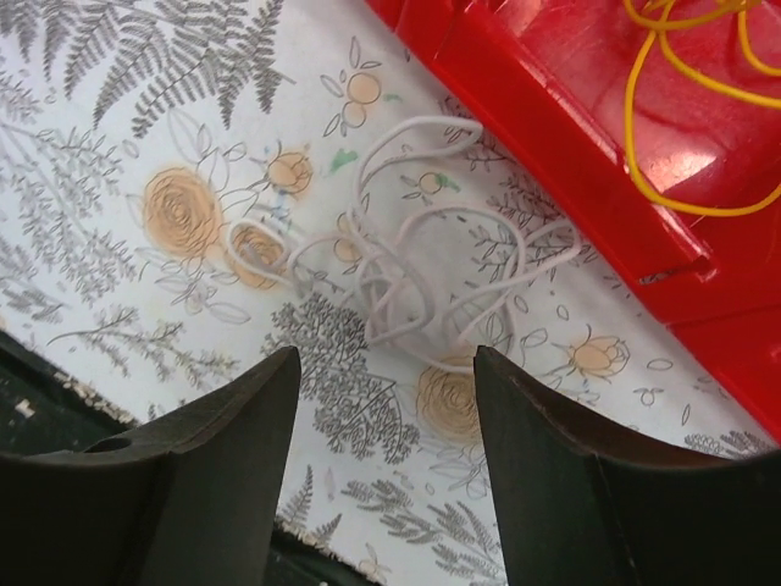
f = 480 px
> Sideways adjustment for the floral cloth at x=161, y=121 (inches)? A rough figure will do.
left: 4
> The floral cloth at x=161, y=121 — depth (inches)? A rough figure will do. Leave out the unit.
8
> Is the gripper's aim off the red tray at x=538, y=67 by no more than 1.5 inches?
No
